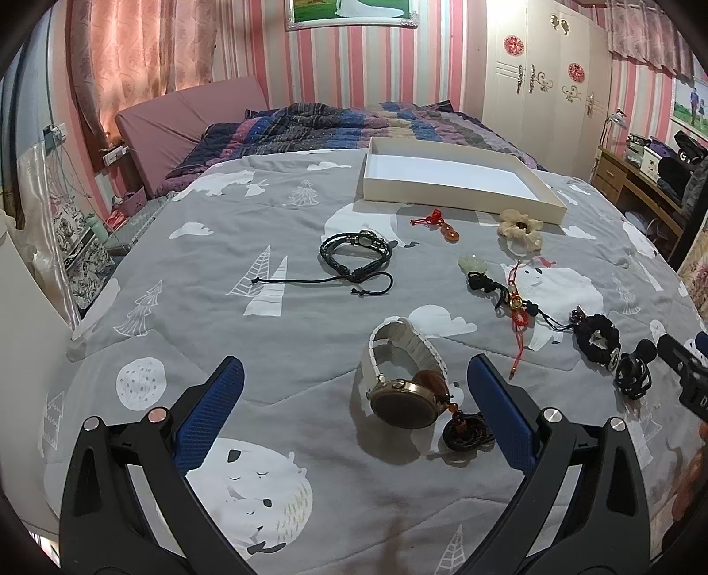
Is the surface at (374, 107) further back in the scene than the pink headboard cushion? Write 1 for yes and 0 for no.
1

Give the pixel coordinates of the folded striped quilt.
(332, 129)

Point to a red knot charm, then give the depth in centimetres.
(437, 214), 32.1 centimetres

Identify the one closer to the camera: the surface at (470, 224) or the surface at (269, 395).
surface at (269, 395)

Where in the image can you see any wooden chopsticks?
not in the image

